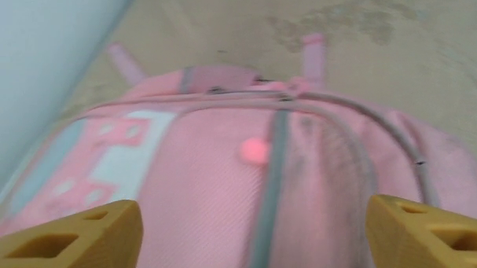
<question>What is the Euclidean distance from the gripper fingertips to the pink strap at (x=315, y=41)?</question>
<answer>~33.9 centimetres</answer>
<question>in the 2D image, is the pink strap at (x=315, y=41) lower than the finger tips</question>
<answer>no</answer>
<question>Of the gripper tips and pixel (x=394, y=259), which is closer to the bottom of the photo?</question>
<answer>pixel (x=394, y=259)</answer>
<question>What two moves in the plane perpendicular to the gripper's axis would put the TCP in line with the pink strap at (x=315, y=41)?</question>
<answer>right: 8.0 centimetres; down: 3.6 centimetres</answer>
